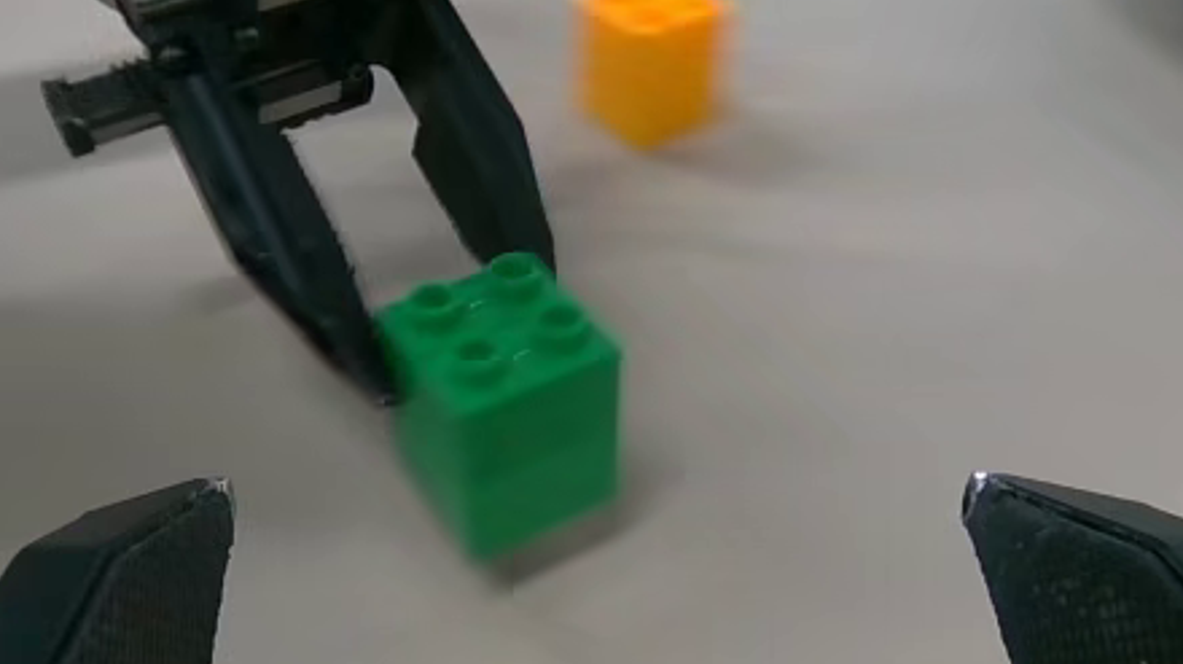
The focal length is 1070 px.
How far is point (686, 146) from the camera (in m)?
0.300
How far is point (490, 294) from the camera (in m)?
0.186
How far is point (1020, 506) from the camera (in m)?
0.092
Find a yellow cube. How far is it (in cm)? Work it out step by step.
Location: (654, 47)
Opposite edges: (579, 55), (721, 55)
Size in pixels = 721 - 579 = 142 px
Actual size ≈ 3.9 cm
Depth = focal length · actual size / size in pixels = 1070 · 3.9 / 142 = 29.4 cm
